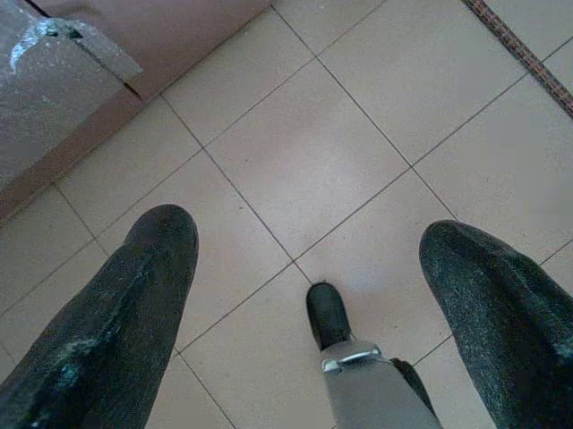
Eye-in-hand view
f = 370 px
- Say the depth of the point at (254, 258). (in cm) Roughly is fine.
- 71 centimetres
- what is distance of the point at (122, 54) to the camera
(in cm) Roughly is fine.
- 58 centimetres
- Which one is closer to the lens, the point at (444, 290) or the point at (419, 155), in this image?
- the point at (444, 290)
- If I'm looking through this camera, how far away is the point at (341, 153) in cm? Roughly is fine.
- 71 centimetres
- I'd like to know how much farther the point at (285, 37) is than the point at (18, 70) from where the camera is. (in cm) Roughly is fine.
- 24 centimetres
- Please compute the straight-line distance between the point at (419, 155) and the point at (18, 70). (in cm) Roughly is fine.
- 66 centimetres
